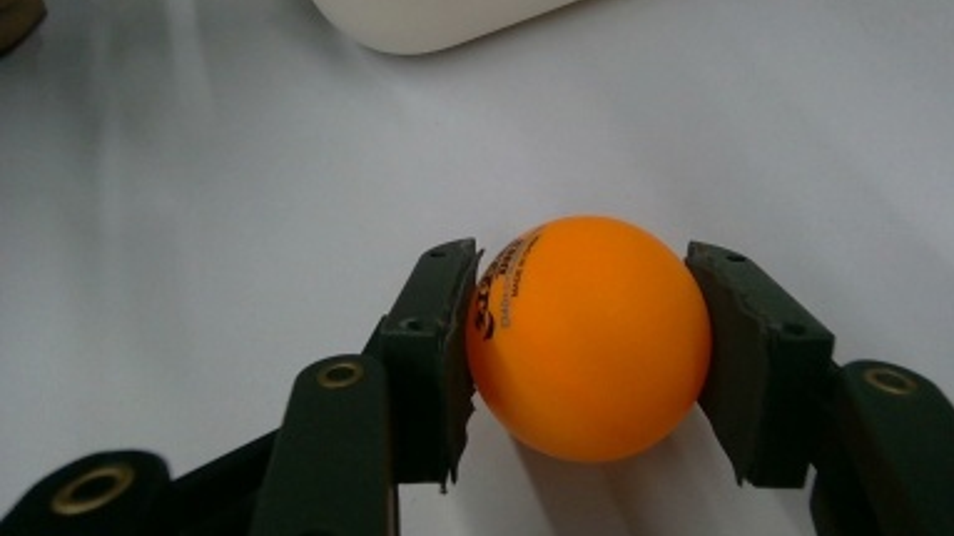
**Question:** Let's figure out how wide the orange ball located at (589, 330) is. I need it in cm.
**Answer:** Best guess: 3.2 cm.

